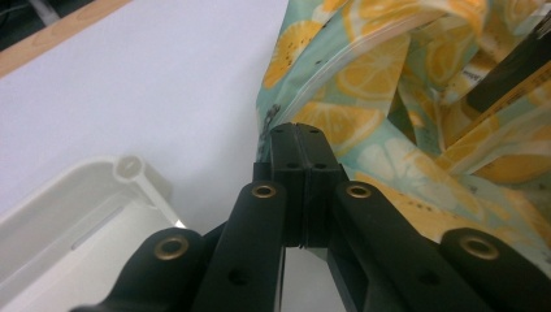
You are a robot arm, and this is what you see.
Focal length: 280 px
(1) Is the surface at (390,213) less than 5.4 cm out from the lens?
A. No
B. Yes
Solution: A.
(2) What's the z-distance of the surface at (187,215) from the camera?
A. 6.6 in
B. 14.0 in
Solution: A.
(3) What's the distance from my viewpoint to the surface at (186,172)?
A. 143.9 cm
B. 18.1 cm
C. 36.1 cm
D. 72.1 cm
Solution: B.
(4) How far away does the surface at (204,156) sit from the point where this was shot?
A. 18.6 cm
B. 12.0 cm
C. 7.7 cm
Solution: A.
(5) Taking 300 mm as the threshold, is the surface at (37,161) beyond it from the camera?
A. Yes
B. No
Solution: B.
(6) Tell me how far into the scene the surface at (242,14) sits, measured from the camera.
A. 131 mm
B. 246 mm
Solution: B.
